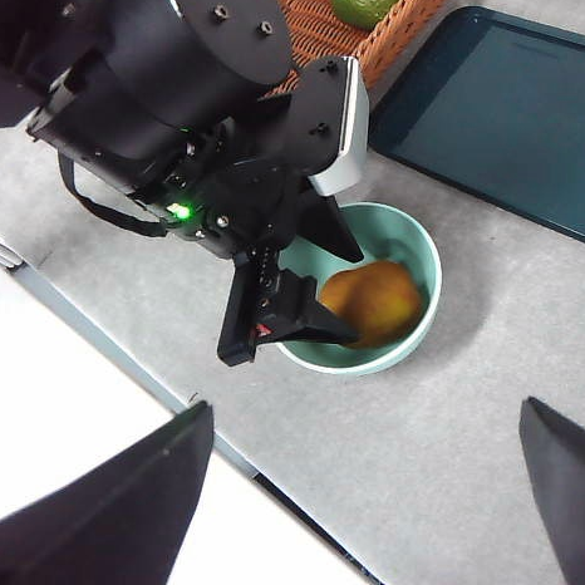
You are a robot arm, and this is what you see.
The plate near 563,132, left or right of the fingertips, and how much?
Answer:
Right: 0.147 meters
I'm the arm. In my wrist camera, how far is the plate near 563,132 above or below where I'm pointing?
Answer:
Up: 0.023 meters
